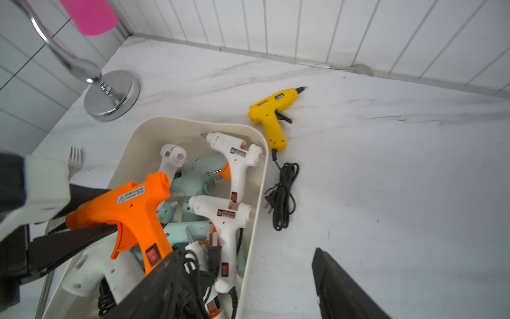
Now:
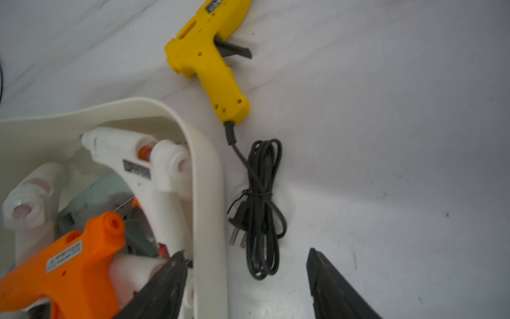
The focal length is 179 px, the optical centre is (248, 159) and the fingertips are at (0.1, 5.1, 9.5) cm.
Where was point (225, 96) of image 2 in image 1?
[276, 136]
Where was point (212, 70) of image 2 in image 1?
[272, 123]
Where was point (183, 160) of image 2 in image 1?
[260, 154]
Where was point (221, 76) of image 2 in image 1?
[276, 127]
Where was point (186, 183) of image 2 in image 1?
[258, 164]
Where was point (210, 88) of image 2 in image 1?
[269, 131]
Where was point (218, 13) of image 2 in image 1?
[280, 100]
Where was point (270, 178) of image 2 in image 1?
[290, 182]
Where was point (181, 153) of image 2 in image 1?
[261, 151]
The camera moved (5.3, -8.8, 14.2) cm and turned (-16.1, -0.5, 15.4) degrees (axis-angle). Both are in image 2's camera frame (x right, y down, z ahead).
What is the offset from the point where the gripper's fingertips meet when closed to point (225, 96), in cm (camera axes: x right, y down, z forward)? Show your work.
Match in image 1: (276, 136)
Lens distortion: small
With the camera's turn undone = (276, 136) rotated by (16.1, 0.5, -15.4) degrees = (265, 74)
Shift in x = 265 - 225 = 40 px
Pixels from centre = 265 - 248 = 17 px
Depth = (focal length × move right - pixels from centre × move ahead) / shift = (179 × 5.3 - 17 × 14.2) / 40 = (948.7 - 241.4) / 40 = 707.3 / 40 = 17.7 cm
Right of the camera ≈ -2.2 cm
Down from the camera ≈ -5.8 cm
From the fingertips = (right, down, depth) - fingertips = (-2.2, -5.8, 17.7) - (0.1, 5.1, 9.5) = (-2.3, -10.9, 8.2) cm
Between the fingers? no
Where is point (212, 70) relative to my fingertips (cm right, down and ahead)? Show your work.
Match in image 1: (272, 123)
Lens distortion: small
With the camera's turn undone = (272, 123) rotated by (16.1, 0.5, -15.4) degrees = (257, 60)
Shift in x = 257 - 212 = 45 px
Pixels from centre = 257 - 248 = 9 px
Depth = (focal length × move right - pixels from centre × move ahead) / shift = (179 × 5.3 - 9 × 14.2) / 45 = (948.7 - 127.8) / 45 = 820.9 / 45 = 18.2 cm
Right of the camera ≈ -3.6 cm
Down from the camera ≈ -8.5 cm
From the fingertips = (right, down, depth) - fingertips = (-3.6, -8.5, 18.2) - (0.1, 5.1, 9.5) = (-3.7, -13.6, 8.7) cm
Between the fingers? no
